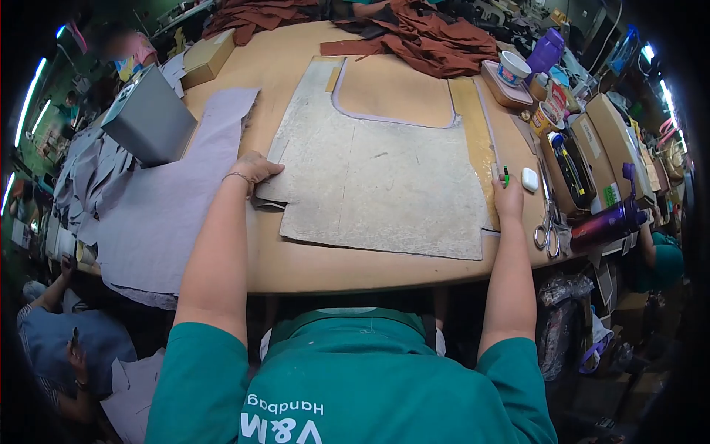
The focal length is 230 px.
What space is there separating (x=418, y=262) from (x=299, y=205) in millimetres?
215

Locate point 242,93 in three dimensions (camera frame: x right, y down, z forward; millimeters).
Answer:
(-264, -319, 430)

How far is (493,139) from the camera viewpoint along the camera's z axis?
42.5cm

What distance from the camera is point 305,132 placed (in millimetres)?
411

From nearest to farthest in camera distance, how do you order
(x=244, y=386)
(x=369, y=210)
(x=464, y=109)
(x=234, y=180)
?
(x=244, y=386), (x=234, y=180), (x=369, y=210), (x=464, y=109)

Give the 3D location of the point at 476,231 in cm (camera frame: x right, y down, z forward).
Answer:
(21.9, 0.9, 36.2)

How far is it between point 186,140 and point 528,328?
783 millimetres

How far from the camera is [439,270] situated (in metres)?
0.35

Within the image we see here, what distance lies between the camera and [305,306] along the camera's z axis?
0.40 meters

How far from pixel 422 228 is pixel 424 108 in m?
0.28

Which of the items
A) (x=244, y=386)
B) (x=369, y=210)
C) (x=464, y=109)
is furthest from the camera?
(x=464, y=109)

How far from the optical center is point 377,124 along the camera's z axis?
0.42 m

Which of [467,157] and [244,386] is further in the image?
[467,157]

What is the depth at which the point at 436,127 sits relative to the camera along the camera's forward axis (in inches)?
16.90

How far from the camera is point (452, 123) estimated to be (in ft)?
1.43

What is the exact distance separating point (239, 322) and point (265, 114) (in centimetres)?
43.4

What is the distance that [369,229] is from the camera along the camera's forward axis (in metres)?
0.37

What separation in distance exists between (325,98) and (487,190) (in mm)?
388

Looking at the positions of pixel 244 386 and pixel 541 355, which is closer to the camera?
pixel 244 386

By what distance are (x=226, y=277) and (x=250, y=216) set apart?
7.10 inches

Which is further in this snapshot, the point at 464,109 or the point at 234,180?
the point at 464,109

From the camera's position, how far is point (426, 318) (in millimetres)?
410

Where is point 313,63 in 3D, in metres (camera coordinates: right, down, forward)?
(-0.105, -0.439, 0.491)
